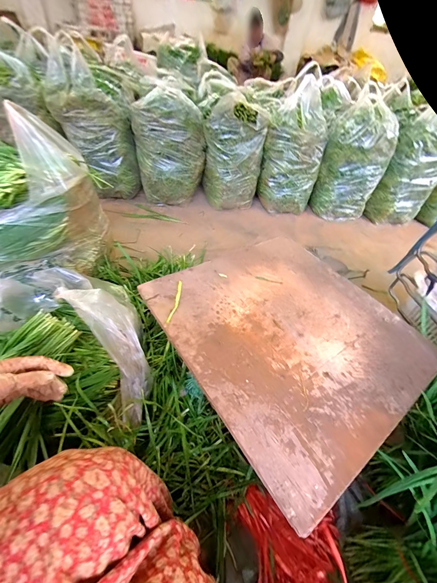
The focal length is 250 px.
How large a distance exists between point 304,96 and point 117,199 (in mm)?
1039

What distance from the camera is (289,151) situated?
4.225ft

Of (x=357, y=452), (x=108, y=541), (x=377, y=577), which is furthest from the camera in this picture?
(x=377, y=577)

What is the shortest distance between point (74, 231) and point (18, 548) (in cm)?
60.8

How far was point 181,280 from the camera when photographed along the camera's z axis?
1.704 feet

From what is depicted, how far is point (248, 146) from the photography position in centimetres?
123.2

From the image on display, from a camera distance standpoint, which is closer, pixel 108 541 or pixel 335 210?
pixel 108 541

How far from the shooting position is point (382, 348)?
46.1 centimetres

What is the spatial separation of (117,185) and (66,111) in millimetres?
346

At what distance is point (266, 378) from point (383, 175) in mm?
1435

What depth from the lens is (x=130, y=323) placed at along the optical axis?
1.797 feet

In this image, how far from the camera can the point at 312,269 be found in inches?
23.68

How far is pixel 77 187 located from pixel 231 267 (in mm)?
422

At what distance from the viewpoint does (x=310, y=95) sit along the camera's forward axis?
1160 mm

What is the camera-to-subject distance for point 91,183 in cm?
71.5

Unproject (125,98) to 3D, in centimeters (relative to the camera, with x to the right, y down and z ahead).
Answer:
(-50.1, -104.6, 137.0)

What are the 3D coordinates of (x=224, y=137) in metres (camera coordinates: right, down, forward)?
(0.029, -0.718, 1.182)

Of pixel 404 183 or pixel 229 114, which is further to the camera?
pixel 404 183

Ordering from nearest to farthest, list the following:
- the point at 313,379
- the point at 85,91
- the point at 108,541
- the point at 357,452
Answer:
1. the point at 108,541
2. the point at 357,452
3. the point at 313,379
4. the point at 85,91

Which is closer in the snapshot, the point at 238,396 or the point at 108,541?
the point at 108,541

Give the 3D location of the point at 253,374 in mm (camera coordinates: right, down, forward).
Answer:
(55, 130, 396)

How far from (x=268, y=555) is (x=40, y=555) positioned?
0.467 m

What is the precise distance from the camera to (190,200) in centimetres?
145.5
